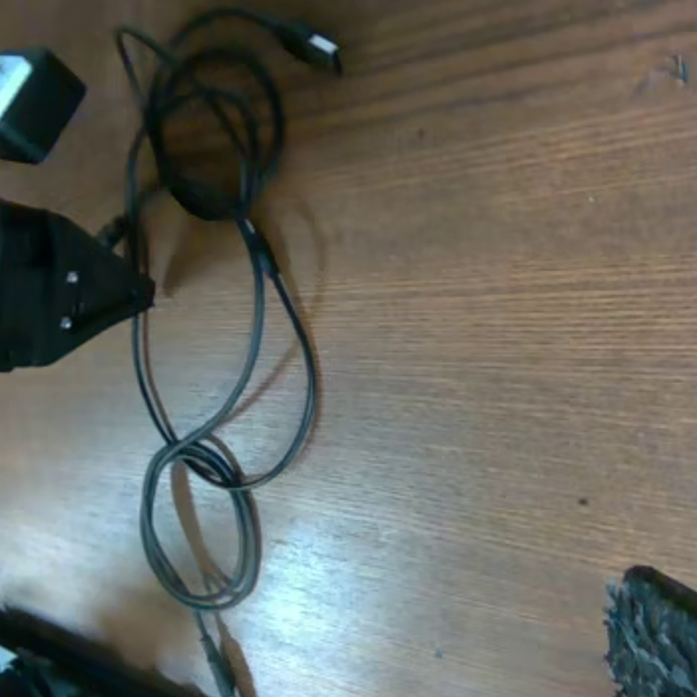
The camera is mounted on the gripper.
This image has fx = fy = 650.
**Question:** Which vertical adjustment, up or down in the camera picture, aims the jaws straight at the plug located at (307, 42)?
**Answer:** Up from the camera's view.

